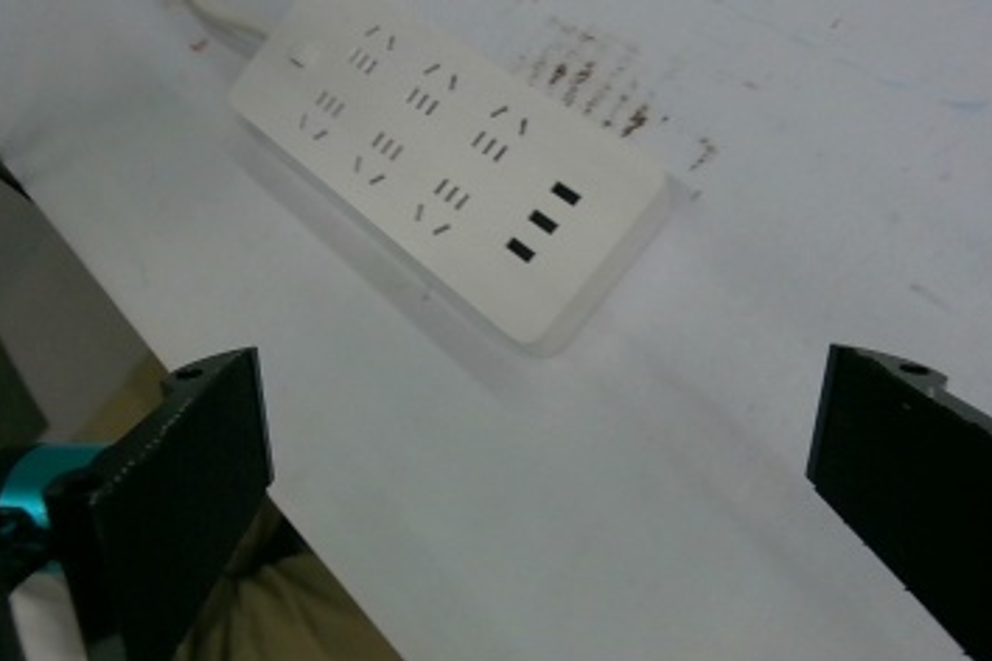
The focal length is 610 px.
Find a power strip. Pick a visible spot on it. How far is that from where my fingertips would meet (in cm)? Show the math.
Where the fingertips would meet: at (521, 370), depth: about 11.2 cm
Power strip: at (517, 200), depth: about 24.3 cm
Forward = object depth - fingertip depth = 24.3 - 11.2 = 13.1 cm
Right of the fingertips: about 0.9 cm
Down from the fingertips: about -6.0 cm
Distance = sqrt(forward^2 + right^2 + down^2) = sqrt(13.1^2 + 0.9^2 + (-6.0)^2) = 14.4 cm
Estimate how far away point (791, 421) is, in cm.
21.8
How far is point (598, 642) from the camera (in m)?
0.225
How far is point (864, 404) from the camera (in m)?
0.088
